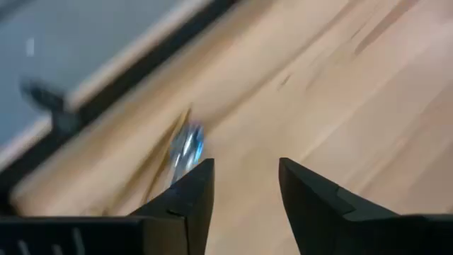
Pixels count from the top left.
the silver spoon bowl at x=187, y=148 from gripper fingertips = 6 in
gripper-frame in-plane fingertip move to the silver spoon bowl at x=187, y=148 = left 2 in, down 2 in
